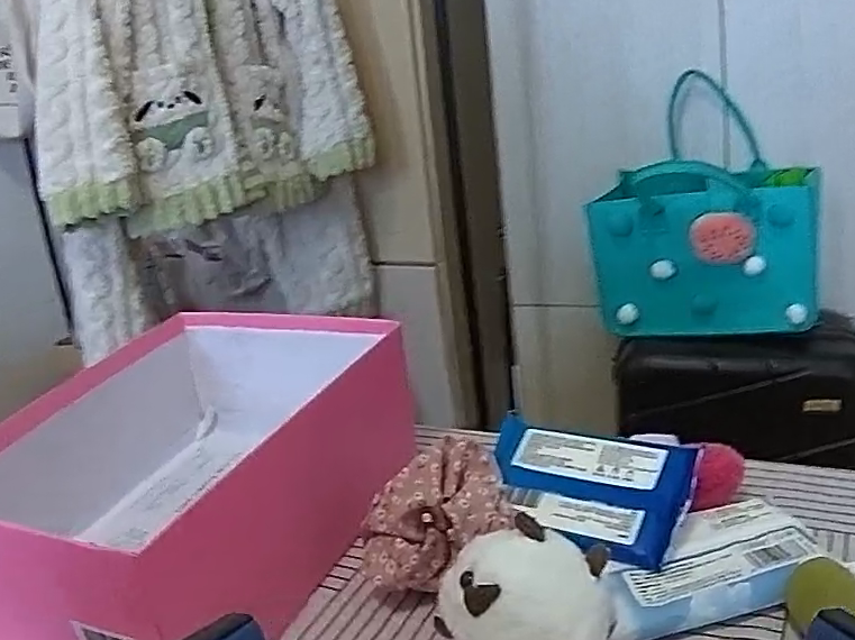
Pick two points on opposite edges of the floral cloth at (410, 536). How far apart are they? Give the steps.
True size ≈ 9.4 cm
Edges: (365, 578), (491, 463)
Size in the image = √((491 − 365)² + (578 − 463)²) = 171 px
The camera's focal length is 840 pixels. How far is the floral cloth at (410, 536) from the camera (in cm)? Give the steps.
Depth = focal length × true size / size in the image = 840 × 9.4 / 171 = 46.2 cm
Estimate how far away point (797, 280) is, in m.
1.041
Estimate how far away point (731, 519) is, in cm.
49.0
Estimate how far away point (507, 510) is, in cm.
46.3
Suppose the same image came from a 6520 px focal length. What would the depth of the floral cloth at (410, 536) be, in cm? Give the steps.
Depth = focal length × true size / size in the image = 6520 × 9.4 / 171 = 358.4 cm
